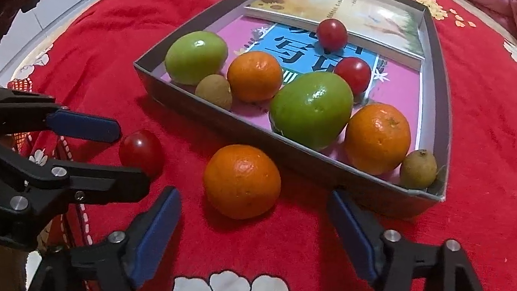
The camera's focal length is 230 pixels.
(1) The red fruit near x=141, y=149 is fixed in place; which horizontal direction should the orange near x=242, y=180 be shifted to reach it?
Solution: left
(2) is the orange near x=242, y=180 narrow enough for a gripper opening of 0.02 m? Yes or no?
Solution: no
